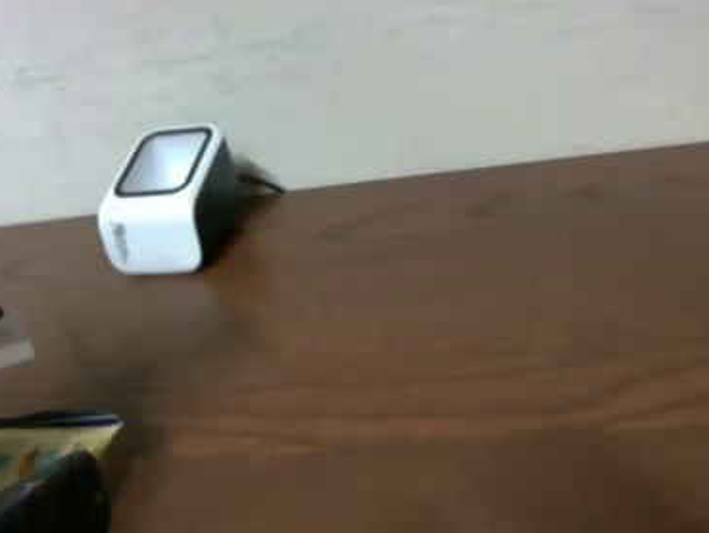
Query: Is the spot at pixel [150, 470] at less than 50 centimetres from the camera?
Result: Yep
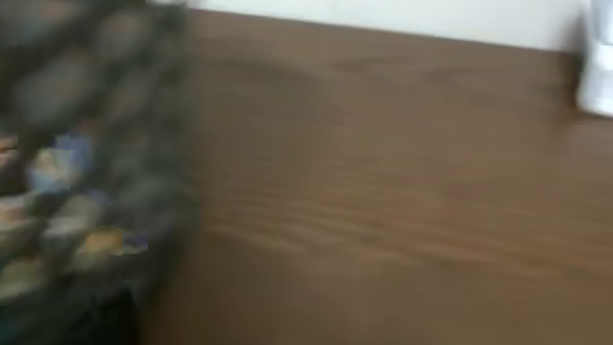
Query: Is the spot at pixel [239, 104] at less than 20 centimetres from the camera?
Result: Nope
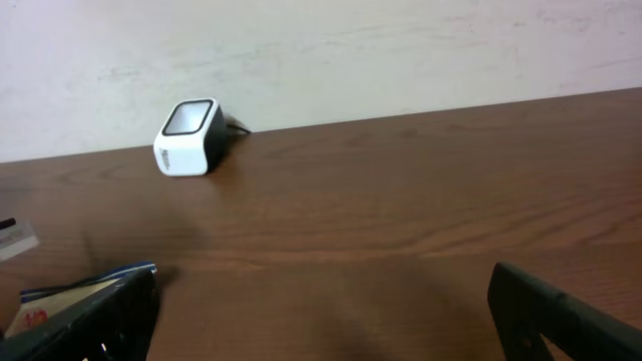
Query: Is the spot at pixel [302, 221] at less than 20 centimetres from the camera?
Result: Nope
